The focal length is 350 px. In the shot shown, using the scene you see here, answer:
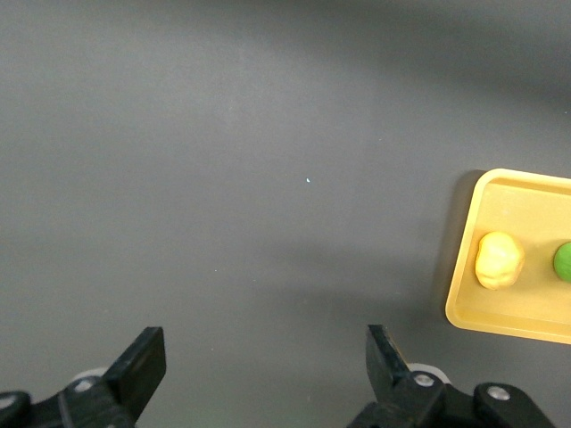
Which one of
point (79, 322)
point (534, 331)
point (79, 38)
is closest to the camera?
point (79, 38)

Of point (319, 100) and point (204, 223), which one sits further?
point (204, 223)

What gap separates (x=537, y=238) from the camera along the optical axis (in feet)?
1.835

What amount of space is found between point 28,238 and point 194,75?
390 millimetres

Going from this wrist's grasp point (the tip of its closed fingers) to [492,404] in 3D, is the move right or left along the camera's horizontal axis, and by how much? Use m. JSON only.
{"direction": "right", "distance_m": 0.066}

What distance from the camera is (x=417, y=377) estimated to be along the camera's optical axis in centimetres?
10.8

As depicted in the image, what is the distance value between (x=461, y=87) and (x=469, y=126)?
0.196 ft

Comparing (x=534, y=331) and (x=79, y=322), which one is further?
(x=79, y=322)

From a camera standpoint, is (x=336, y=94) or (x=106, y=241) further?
(x=106, y=241)

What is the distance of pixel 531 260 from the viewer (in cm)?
56.6

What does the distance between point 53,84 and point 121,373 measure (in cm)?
58.3

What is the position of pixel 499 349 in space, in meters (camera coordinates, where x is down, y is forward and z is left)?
(0.230, 0.599, -0.369)

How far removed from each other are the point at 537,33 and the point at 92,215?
0.749 m

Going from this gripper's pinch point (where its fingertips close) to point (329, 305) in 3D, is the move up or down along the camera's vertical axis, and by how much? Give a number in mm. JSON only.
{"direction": "down", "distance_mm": 87}

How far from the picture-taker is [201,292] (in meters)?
0.589

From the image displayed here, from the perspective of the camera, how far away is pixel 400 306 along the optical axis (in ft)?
1.931

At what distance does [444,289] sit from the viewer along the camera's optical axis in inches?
22.92

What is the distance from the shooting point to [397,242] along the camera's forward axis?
0.570 meters

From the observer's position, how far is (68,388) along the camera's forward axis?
104mm

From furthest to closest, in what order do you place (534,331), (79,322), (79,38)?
(79,322) > (534,331) > (79,38)

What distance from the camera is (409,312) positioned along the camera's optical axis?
1.936 feet

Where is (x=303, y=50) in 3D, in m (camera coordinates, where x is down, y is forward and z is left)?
(-0.254, 0.521, -0.023)

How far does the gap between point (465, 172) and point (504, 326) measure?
26.2cm

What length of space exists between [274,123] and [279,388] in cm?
46.0

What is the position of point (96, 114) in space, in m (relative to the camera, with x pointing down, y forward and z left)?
(-0.163, 0.541, 0.302)

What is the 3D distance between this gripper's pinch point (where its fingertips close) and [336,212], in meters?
0.415

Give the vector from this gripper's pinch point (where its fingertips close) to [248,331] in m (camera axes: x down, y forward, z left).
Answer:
(0.135, 0.436, 0.059)
